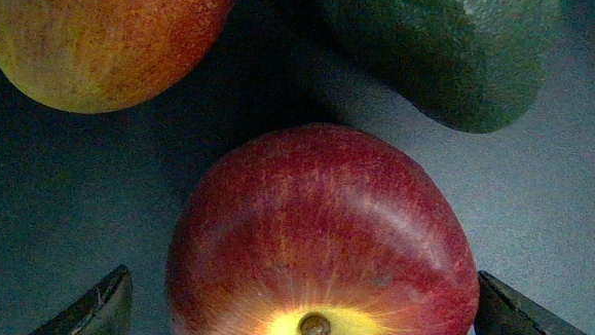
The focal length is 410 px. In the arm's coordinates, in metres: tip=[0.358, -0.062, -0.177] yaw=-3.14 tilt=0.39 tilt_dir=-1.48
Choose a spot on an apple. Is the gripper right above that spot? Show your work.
Apple: at (323, 273)
Where the gripper would land: (298, 283)
Offset right in the image ≈ 0.004 m
Offset up in the image ≈ 0.010 m
Image right, in the arm's axes = (cos(yaw), sin(yaw)) = (cos(-3.14), sin(-3.14)) = (-1.000, -0.002)
Image up, in the arm's axes = (-sin(yaw), cos(yaw)) = (0.002, -1.000)
Move = offset right × image right + offset up × image up = 0.004 × (-1.000, -0.002) + 0.010 × (0.002, -1.000) = (-0.004, -0.010) m
New position = tip + move = (0.358, -0.062) + (-0.004, -0.010) = (0.354, -0.072) m
Length of the move = √((-0.004)² + (-0.010)²) = 0.011 m
Lined up (within 0.02 m)? 0.011 < 0.02, so yes
